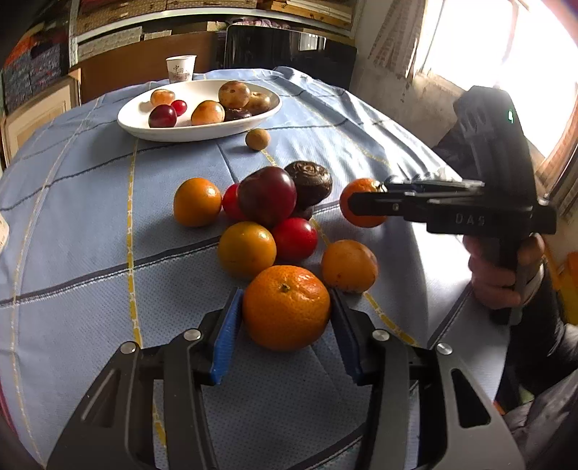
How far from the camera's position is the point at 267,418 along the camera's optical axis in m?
0.09

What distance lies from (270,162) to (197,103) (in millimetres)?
227

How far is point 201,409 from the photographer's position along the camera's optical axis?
44mm

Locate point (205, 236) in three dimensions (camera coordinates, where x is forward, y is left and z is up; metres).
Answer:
(0.166, 0.063, 0.002)

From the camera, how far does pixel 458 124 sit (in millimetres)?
859

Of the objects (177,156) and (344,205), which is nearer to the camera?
(344,205)

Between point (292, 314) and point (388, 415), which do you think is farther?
point (292, 314)

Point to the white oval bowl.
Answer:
[145,127]

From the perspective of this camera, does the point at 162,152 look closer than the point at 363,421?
No

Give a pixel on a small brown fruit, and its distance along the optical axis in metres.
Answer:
(257, 139), 0.238 metres

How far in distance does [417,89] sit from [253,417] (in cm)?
171.5

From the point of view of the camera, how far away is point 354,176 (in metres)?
0.26

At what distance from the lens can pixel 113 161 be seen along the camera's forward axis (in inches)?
7.97

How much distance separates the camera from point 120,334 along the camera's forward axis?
10.5 centimetres

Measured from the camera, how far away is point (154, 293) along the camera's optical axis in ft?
0.42

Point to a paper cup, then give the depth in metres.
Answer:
[181,68], 0.351 metres

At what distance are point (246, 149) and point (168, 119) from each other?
0.12 meters

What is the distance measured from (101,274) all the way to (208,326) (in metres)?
0.12

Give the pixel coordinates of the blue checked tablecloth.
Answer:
(91, 217)

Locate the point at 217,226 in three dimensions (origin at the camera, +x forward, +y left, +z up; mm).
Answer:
(174, 55, 10)

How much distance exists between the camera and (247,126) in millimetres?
244
